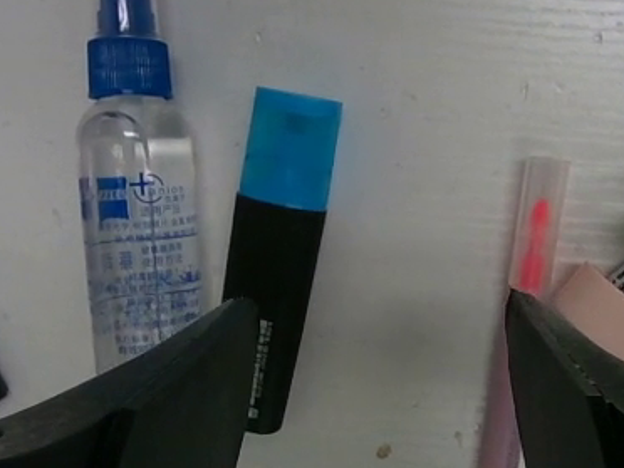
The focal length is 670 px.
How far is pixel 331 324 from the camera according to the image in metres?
0.21

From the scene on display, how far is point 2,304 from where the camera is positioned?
0.24 m

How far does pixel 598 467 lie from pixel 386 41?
147 millimetres

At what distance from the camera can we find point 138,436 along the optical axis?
0.09 meters

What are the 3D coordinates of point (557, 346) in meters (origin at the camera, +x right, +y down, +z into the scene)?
(0.040, 0.018, 0.104)

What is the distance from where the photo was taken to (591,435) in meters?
0.08

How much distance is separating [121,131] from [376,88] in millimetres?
74

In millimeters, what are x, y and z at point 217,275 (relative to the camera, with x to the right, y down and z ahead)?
(-29, 13, 215)

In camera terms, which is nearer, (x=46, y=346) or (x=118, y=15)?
(x=118, y=15)

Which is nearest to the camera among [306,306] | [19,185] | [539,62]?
[539,62]

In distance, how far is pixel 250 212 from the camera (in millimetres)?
198

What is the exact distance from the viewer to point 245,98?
0.21m

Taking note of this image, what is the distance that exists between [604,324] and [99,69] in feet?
0.51

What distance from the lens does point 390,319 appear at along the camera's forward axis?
206 mm

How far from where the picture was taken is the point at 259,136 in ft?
0.64

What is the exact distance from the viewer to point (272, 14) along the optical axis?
7.96 inches

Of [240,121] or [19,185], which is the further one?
[19,185]

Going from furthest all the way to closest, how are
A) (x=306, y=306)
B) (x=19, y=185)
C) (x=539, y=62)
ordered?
(x=19, y=185)
(x=306, y=306)
(x=539, y=62)

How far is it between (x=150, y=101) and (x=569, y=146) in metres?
0.12

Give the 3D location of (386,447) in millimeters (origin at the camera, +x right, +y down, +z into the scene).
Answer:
(24, 68, 212)

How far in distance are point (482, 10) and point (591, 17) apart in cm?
3.1

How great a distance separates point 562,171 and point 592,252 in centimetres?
2.6

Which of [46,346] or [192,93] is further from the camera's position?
[46,346]
